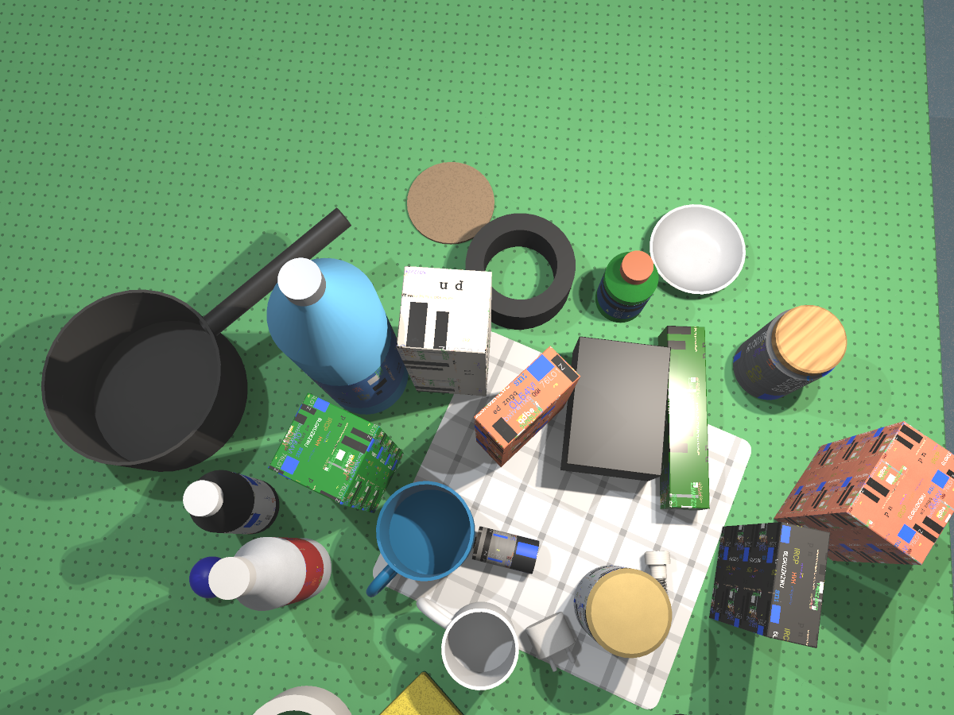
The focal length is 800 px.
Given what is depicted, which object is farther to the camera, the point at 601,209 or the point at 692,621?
the point at 601,209

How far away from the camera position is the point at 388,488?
2.684 ft

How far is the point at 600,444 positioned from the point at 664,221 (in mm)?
262

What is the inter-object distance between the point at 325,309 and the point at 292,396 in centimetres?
29.6

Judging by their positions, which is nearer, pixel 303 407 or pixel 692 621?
pixel 303 407

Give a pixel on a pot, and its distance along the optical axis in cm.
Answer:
[158, 370], 84.6 cm

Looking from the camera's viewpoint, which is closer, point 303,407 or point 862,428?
point 303,407

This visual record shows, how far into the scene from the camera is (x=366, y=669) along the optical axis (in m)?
0.778

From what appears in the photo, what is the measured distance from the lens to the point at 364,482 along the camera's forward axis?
684 mm

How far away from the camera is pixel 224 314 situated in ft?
2.500

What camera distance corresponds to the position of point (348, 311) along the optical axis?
587mm

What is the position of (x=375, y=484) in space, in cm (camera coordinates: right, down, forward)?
(-9.4, 11.8, 74.2)

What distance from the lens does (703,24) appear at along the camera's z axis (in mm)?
937

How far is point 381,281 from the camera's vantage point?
87.0cm

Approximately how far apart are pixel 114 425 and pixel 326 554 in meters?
0.265

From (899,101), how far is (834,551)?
0.521m

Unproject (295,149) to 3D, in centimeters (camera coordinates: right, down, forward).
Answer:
(-20.7, -23.7, 90.7)

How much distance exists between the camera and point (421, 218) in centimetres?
88.2
